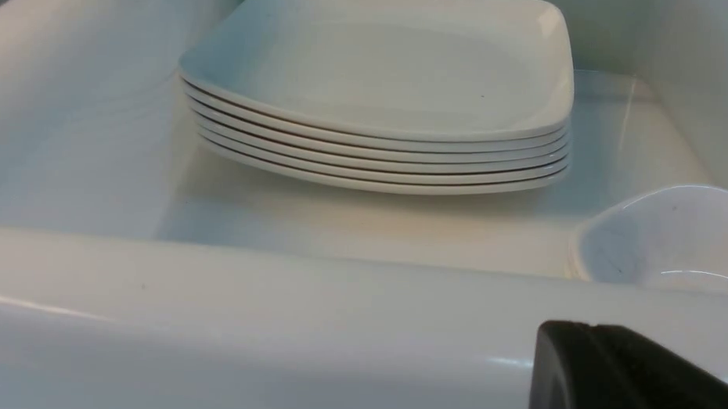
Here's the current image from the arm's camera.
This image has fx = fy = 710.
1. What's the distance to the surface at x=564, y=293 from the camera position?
15.1 cm
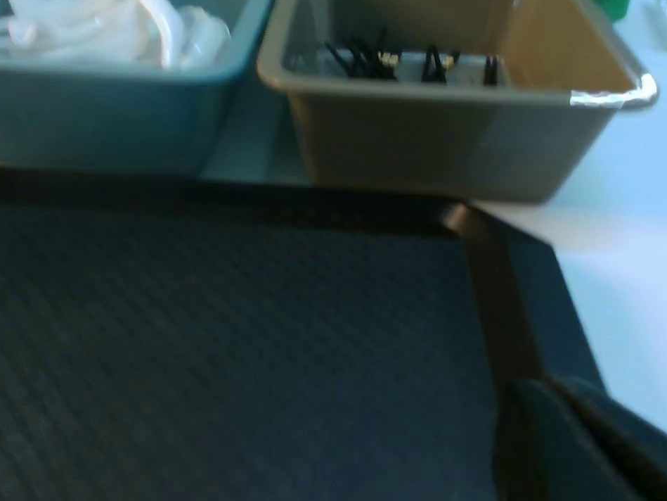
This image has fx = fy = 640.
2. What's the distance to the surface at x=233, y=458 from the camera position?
26.7 cm
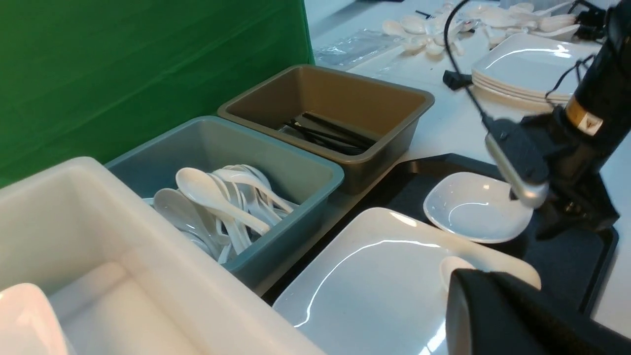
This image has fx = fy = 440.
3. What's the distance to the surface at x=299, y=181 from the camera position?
63.8 cm
